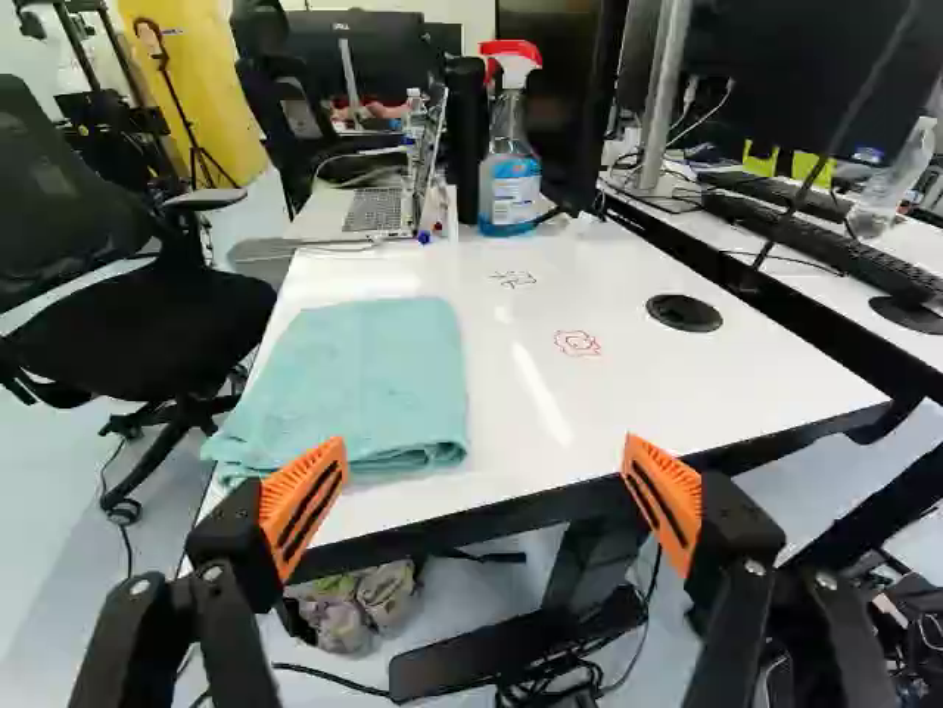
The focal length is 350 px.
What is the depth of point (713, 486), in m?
0.125
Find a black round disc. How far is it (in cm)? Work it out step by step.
Position in the image: (682, 313)
Edge pixels: (649, 313), (719, 313)
Apparent size = 719 - 649 = 70 px
Actual size ≈ 9.1 cm
Distance from the camera = focal length * actual size / apparent size = 350 * 9.1 / 70 = 45.5 cm
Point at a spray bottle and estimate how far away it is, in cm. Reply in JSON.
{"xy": [509, 173], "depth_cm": 57.8}
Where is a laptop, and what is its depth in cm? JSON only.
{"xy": [369, 213], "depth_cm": 69.8}
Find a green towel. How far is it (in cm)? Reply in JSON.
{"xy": [369, 372], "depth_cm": 32.9}
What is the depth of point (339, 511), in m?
0.231
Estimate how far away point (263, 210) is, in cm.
321.0
